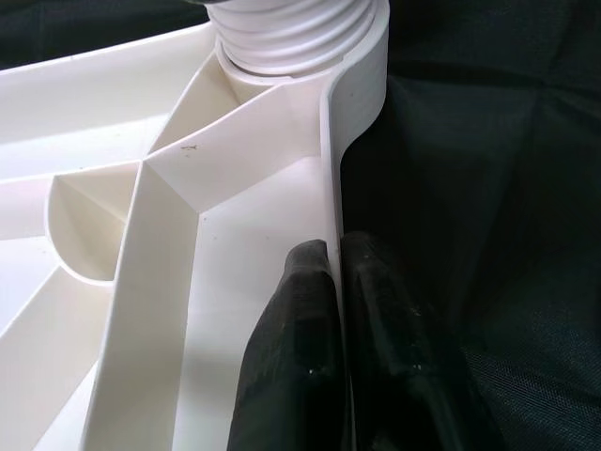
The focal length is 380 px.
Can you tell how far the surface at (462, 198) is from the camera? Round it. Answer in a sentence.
Along the camera's viewing axis, the surface at (462, 198) is 13 cm out.
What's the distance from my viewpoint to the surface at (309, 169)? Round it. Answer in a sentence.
Looking through the camera, the surface at (309, 169) is about 15 cm away.
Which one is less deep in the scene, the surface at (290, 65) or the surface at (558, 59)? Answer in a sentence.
Measured from the camera, the closer of the surface at (290, 65) and the surface at (558, 59) is the surface at (290, 65).
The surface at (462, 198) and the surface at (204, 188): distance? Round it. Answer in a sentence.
The surface at (204, 188) lies at a distance from the surface at (462, 198) of about 10 cm.
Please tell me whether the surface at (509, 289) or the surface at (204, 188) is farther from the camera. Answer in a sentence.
In this photo, of the surface at (509, 289) and the surface at (204, 188), the more distant one is the surface at (204, 188).
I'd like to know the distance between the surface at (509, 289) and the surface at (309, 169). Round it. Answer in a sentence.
The distance separating the surface at (509, 289) and the surface at (309, 169) is roughly 8 cm.
